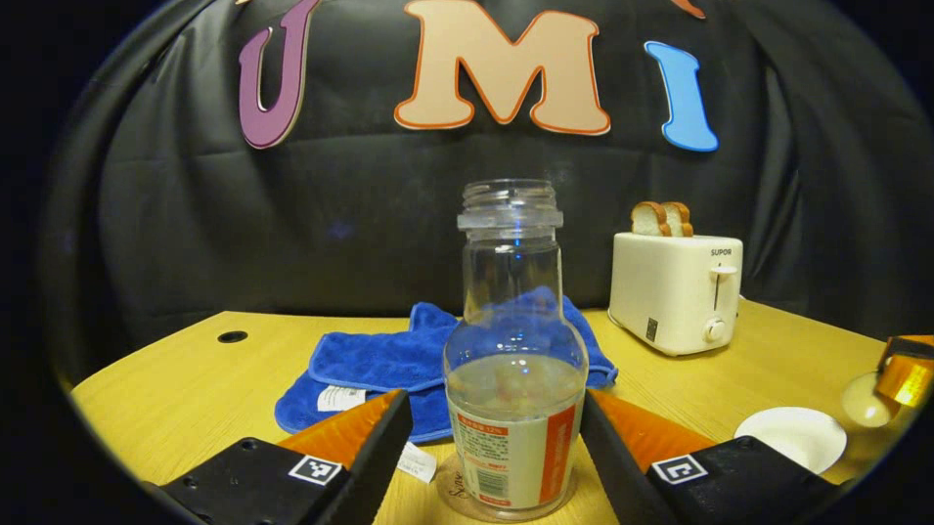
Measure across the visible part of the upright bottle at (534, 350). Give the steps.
True size ≈ 5.4 cm
Opposite edges: (444, 350), (587, 350)
Apparent size = 587 - 444 = 143 px
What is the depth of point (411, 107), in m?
0.41
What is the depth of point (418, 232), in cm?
46.1
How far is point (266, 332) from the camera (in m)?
0.38
